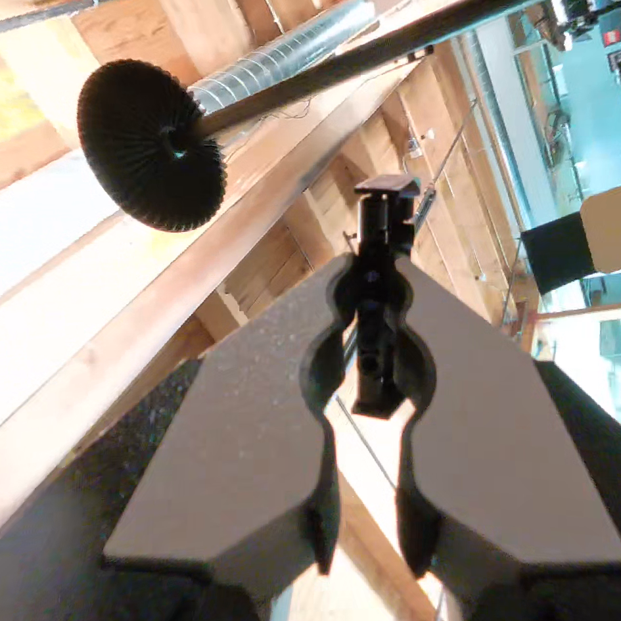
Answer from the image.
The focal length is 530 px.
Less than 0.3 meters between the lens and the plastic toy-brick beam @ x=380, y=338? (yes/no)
yes
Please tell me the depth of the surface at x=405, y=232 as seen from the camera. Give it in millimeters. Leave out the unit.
134
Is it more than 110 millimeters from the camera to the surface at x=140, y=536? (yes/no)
no
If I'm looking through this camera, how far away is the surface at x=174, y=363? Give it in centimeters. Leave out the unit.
322.6
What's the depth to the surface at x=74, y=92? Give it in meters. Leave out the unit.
2.661
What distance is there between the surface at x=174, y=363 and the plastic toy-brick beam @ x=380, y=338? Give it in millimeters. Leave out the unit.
3200
